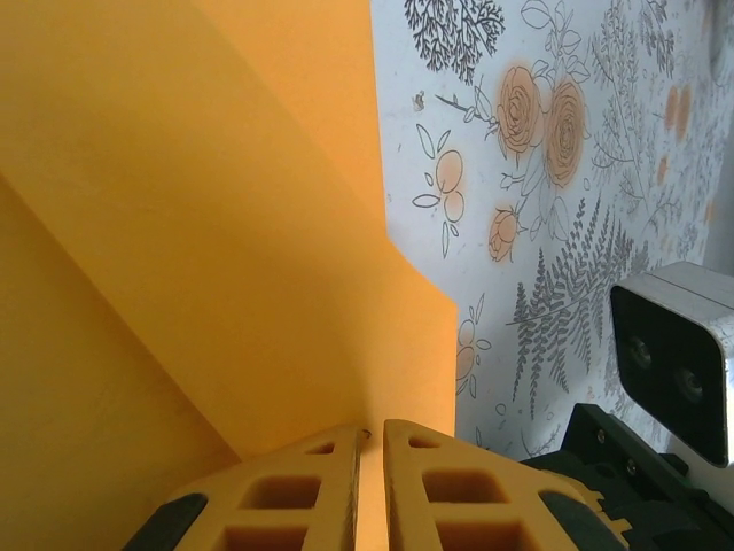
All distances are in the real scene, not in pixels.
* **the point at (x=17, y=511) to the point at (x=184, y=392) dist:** 2.6 centimetres
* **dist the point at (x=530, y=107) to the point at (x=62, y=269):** 14.2 centimetres
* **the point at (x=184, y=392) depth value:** 7.6 centimetres
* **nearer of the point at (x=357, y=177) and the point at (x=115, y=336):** the point at (x=115, y=336)
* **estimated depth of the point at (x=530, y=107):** 14.9 centimetres
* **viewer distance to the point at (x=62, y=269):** 6.0 centimetres
